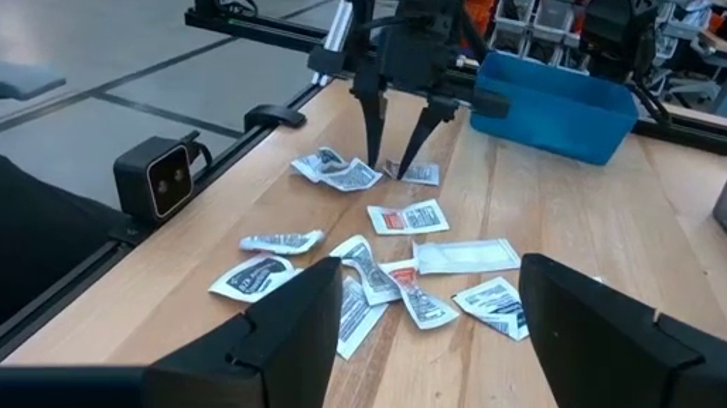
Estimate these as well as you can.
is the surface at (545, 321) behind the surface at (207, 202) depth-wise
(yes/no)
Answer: No
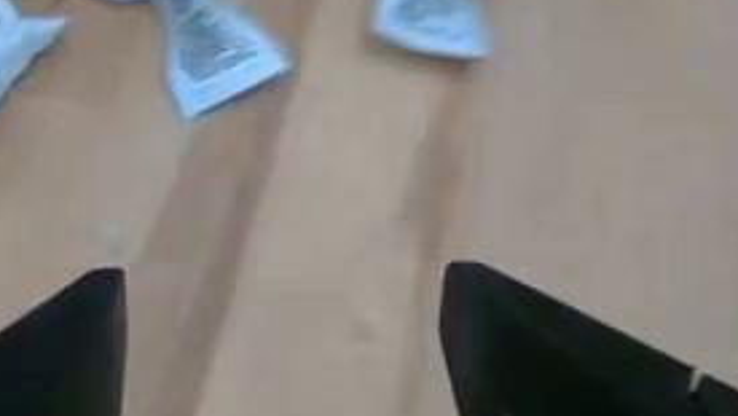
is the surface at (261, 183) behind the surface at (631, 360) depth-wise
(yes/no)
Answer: Yes
